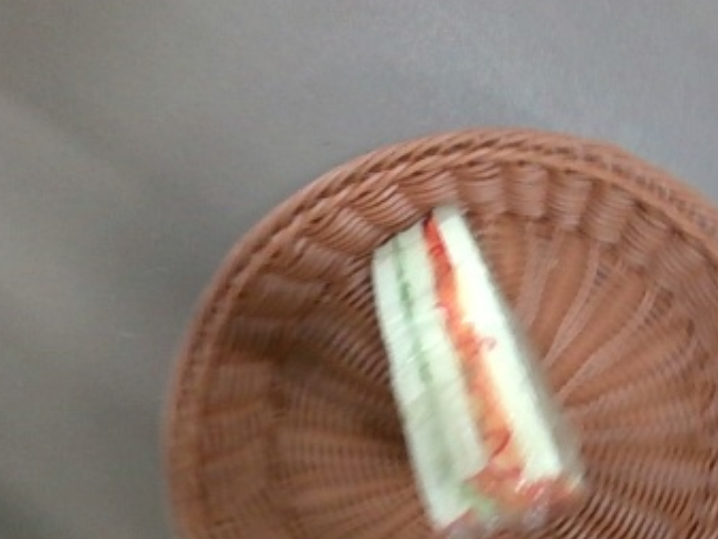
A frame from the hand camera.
Q1. Checking: how far is point 47,305 from my camera right now? Tell me briefly.
A1. It's 0.434 m away.

Q2. Where in the image can you see a sandwich? Answer skip if you can't see it.
A2. 467,376

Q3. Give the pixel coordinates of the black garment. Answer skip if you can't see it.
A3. skip

Q4. Do you have the basket in sight?
A4. Yep.

